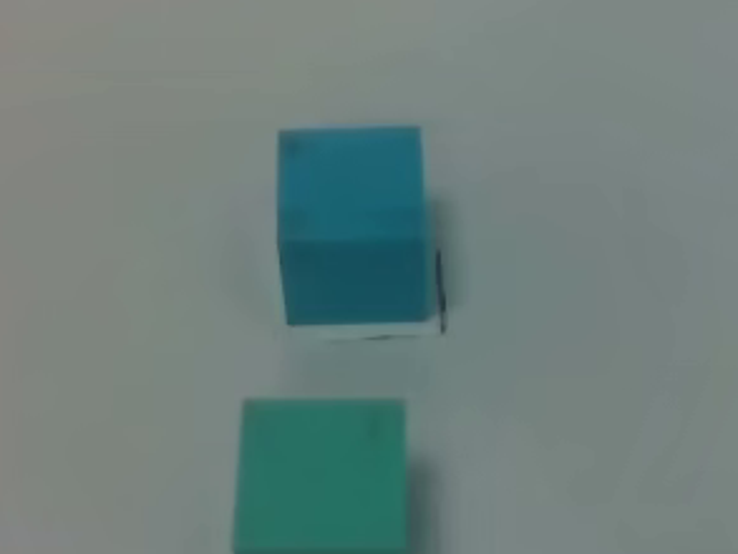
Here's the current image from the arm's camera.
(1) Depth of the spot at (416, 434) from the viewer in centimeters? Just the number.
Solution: 42
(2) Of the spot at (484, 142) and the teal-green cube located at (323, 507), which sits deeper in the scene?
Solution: spot at (484, 142)
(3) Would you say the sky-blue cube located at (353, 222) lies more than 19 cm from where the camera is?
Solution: yep
